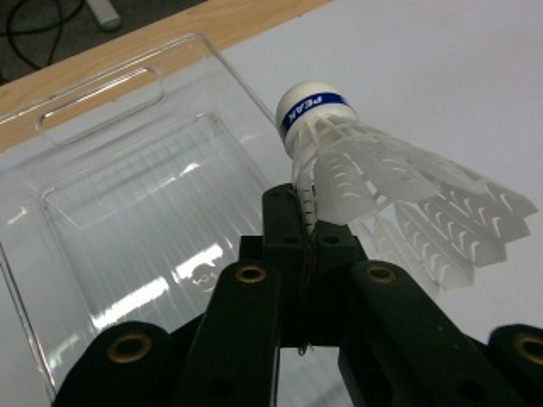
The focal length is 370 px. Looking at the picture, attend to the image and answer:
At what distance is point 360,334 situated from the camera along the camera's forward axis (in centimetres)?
7.4

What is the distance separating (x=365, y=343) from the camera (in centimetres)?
7.2

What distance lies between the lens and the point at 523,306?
0.246 meters

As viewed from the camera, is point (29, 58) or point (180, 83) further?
point (29, 58)

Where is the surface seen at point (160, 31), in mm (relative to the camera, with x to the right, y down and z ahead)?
(-116, -179, 379)

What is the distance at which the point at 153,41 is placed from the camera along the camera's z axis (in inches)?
14.64

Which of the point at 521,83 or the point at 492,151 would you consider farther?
the point at 521,83

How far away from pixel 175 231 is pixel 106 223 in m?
0.052

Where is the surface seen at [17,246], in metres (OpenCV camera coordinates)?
(-0.179, 0.031, 0.253)

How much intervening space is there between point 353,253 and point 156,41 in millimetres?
365

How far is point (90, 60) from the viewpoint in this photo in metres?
0.361

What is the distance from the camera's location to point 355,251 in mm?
83

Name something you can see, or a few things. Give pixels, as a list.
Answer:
- shuttlecock (375, 182)
- clear tray (11, 221)

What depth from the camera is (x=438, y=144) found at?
300 millimetres

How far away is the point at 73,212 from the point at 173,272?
0.295 feet

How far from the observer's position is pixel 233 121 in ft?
1.000

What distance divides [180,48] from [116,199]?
168 mm

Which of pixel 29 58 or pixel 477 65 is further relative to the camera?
pixel 29 58
